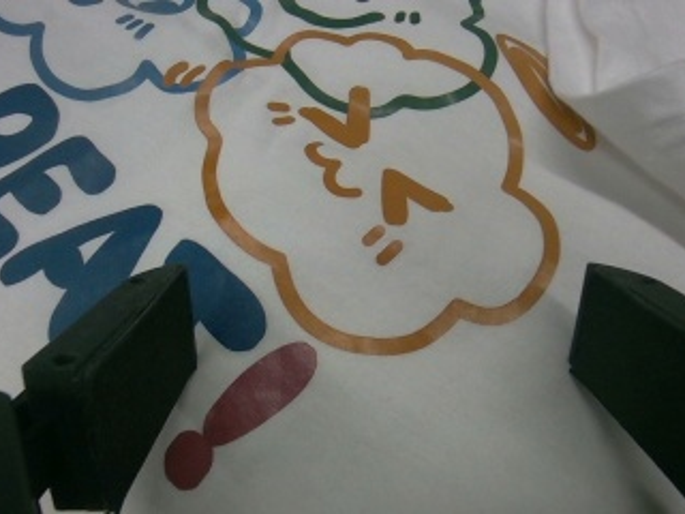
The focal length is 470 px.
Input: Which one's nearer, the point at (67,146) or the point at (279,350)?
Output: The point at (279,350)
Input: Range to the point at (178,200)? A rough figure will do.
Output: 12 cm
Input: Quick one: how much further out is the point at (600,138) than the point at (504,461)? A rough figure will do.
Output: 4 cm
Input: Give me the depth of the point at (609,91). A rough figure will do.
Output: 13 cm
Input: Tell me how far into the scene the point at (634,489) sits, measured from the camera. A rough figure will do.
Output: 8 cm
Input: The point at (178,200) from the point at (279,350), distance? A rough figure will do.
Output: 5 cm
